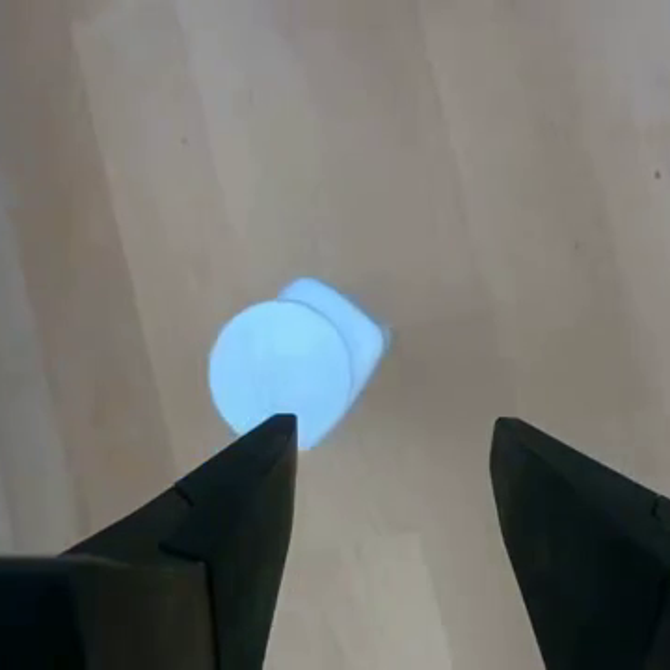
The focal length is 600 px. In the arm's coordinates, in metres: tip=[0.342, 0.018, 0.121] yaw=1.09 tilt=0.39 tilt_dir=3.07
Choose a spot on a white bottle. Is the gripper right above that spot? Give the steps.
White bottle: at (293, 363)
Where the gripper would land: (424, 391)
Offset right in the picture ≈ -0.031 m
Offset up in the picture ≈ 0.013 m
Picture right, in the arm's axes = (cos(yaw), sin(yaw)) = (cos(1.09), sin(1.09)) = (0.462, 0.887)
Picture up, in the arm's axes = (-sin(yaw), cos(yaw)) = (-0.887, 0.462)
Move = offset right × picture right + offset up × picture up = -0.031 × (0.462, 0.887) + 0.013 × (-0.887, 0.462) = (-0.026, -0.021) m
New position = tip + move = (0.342, 0.018) + (-0.026, -0.021) = (0.316, -0.003) m
Length of the move = √((-0.026)² + (-0.021)²) = 0.033 m
Lined up (within 0.02 m)? 0.033 ≥ 0.02, so no
